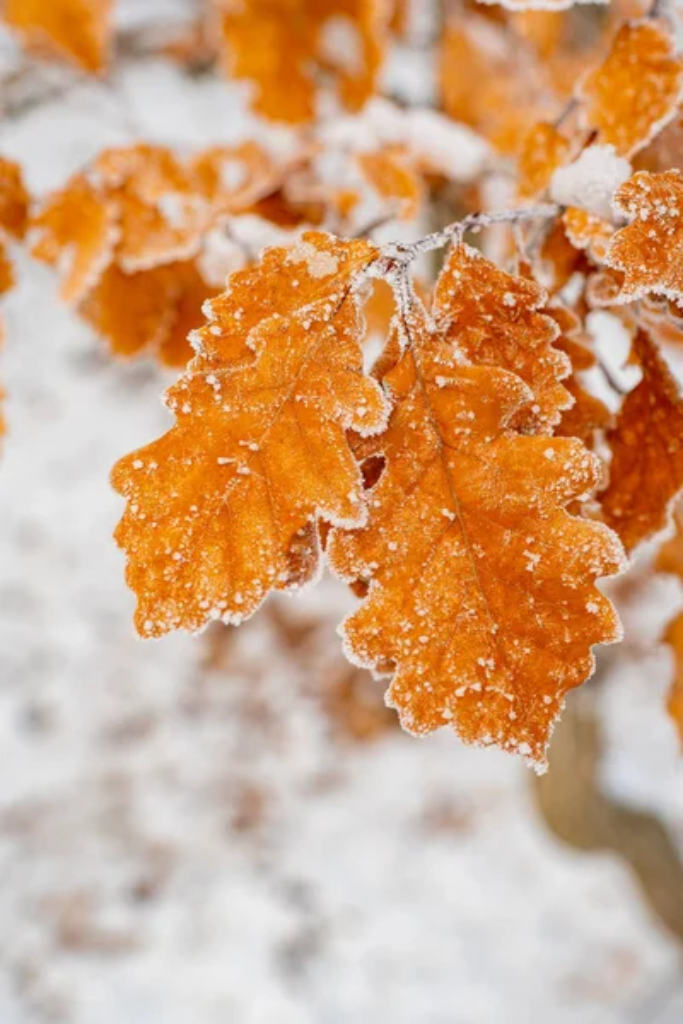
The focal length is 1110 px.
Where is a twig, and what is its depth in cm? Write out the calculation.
Pixel: (463, 227)
Endpoints: (383, 255), (554, 203)
Size in the image = √((554 - 383)² + (255 - 203)²) = 179 px
Real size ≈ 3.6 cm
Depth = focal length × real size / size in the image = 1110 × 3.6 / 179 = 22.3 cm
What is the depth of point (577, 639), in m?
0.213
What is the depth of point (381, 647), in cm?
21.7
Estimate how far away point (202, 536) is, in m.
0.213
